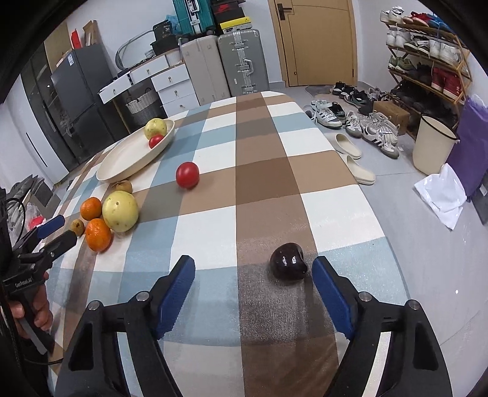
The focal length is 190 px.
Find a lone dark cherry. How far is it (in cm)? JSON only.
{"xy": [288, 265], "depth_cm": 13.0}
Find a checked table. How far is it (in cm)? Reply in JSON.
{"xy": [320, 171], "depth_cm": 22.0}
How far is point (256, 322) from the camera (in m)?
0.130
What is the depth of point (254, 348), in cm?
11.6
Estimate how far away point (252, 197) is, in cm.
21.2
